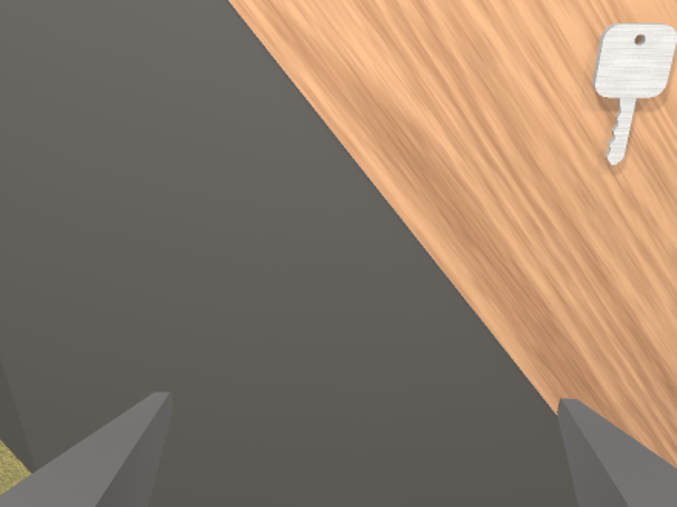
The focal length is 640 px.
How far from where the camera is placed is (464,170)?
0.265 meters

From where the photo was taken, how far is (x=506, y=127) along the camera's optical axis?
0.256 meters

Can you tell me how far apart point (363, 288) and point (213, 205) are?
0.255 ft

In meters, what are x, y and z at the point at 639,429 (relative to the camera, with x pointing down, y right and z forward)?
(0.091, 0.156, 0.329)

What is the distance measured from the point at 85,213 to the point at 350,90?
5.13 inches

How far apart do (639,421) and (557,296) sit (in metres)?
0.092

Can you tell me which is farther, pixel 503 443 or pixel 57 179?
pixel 503 443

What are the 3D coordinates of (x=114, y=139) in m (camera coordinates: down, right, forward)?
(-0.048, -0.093, 0.267)

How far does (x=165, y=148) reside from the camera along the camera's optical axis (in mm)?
268

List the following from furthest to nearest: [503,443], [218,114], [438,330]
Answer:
[503,443] > [438,330] > [218,114]

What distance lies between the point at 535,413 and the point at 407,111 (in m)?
0.174

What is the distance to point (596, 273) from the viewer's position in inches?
11.26

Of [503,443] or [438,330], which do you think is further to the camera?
[503,443]

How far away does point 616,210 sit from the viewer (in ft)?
0.889

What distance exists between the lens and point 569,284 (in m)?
0.289

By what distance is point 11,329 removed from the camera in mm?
318

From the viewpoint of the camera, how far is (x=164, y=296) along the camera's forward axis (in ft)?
0.998
